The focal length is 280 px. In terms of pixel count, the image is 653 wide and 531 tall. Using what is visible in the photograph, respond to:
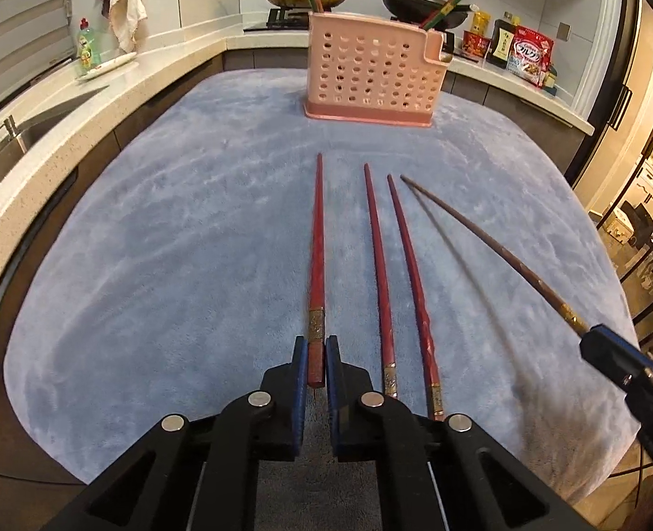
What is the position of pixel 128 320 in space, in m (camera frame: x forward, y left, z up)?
(0.156, 0.135, -0.037)

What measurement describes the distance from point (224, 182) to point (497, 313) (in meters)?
0.259

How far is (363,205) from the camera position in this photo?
241 mm

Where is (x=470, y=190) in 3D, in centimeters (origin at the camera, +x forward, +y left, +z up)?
(27.7, -15.9, 8.2)

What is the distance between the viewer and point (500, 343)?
0.176 meters

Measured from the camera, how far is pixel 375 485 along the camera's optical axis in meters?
0.118

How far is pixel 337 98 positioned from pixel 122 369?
365mm

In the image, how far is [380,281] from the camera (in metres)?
0.193

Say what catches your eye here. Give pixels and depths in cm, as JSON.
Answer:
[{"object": "blue-cloth tabletop", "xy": [177, 247], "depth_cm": 19.5}, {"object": "red lacquered chopstick", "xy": [316, 252], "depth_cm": 20.4}]

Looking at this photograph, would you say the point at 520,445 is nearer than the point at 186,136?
Yes

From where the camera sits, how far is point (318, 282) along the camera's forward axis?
0.618 feet

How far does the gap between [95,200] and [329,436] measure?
309mm

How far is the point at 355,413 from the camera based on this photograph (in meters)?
0.072

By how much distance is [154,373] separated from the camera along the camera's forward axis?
0.458 feet

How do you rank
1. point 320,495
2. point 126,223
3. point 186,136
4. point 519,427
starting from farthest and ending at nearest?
point 186,136 → point 126,223 → point 519,427 → point 320,495

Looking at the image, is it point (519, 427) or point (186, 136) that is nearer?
point (519, 427)

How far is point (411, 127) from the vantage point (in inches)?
13.89

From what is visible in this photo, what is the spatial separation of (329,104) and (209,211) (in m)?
0.218
